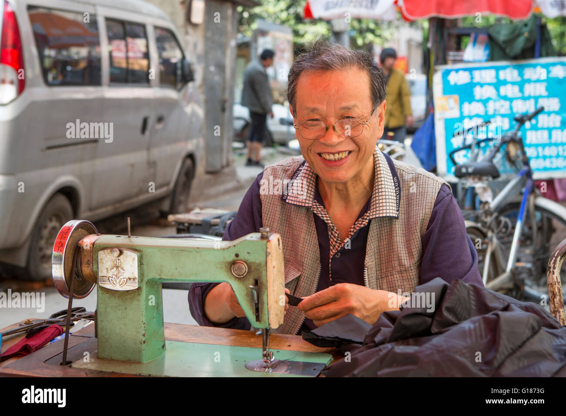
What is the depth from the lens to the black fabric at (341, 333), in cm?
152.6
